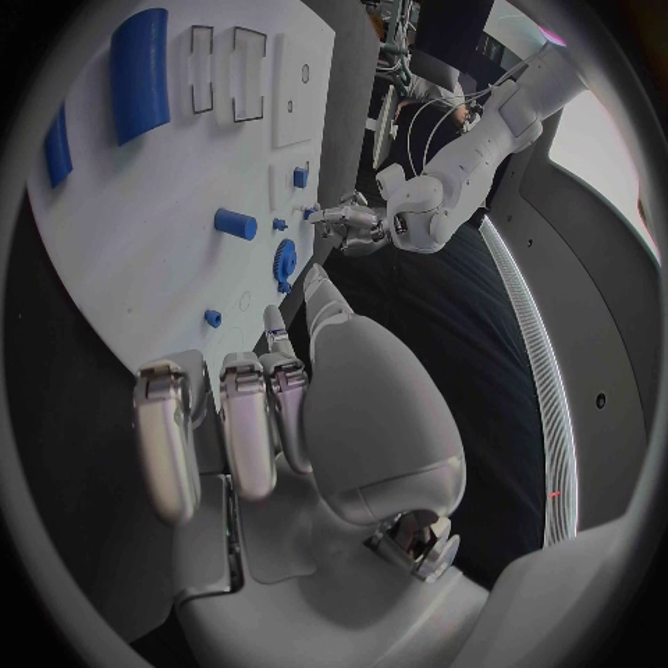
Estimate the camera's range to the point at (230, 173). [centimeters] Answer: About 12.5 centimeters
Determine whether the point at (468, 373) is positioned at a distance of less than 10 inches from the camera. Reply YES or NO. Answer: NO
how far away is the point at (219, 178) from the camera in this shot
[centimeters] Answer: About 11.5 centimeters
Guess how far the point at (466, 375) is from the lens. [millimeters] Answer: About 817 millimeters
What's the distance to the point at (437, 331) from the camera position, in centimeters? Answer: About 92.4 centimeters
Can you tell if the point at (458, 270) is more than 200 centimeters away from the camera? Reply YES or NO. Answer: NO
